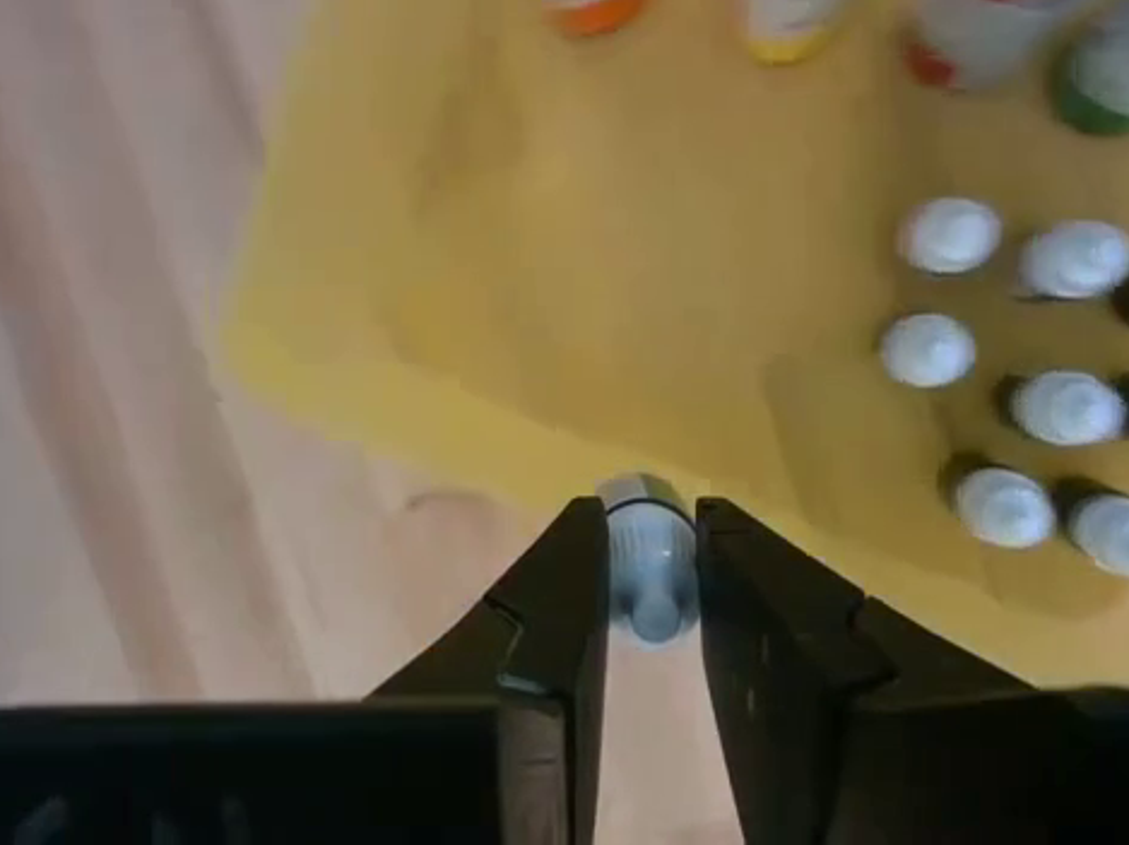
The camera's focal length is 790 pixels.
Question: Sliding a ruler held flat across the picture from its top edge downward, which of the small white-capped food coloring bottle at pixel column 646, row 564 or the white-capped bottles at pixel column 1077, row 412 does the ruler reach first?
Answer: the white-capped bottles

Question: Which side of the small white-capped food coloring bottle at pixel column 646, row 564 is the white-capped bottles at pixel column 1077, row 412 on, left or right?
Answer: right

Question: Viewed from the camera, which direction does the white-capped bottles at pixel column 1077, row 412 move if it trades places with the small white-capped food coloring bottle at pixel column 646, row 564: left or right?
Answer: left

